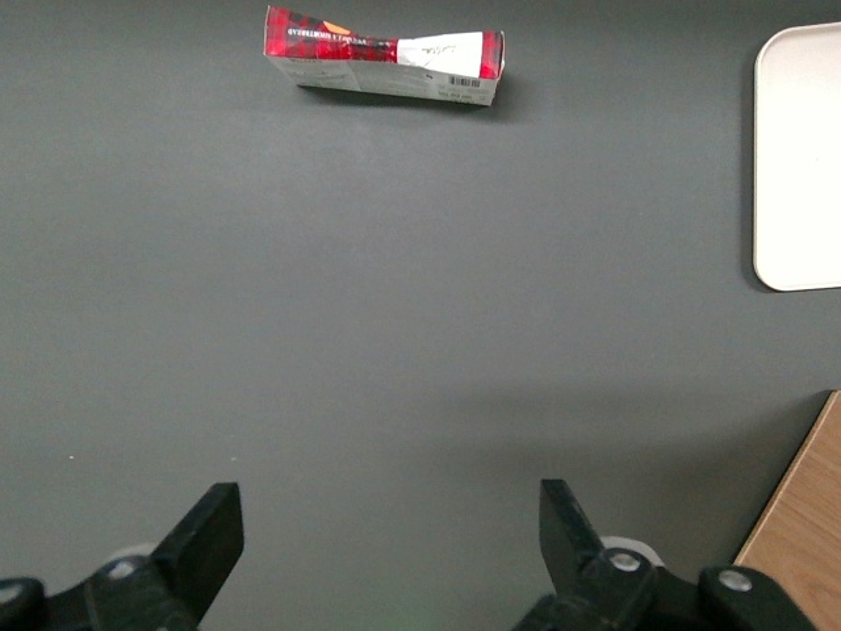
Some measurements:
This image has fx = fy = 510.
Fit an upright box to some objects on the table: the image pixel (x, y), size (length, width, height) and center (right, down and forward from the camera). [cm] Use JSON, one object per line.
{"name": "red and white box", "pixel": [461, 67], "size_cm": [20.3, 4.3, 11.9], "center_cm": [-2.7, -23.4, 47.8]}

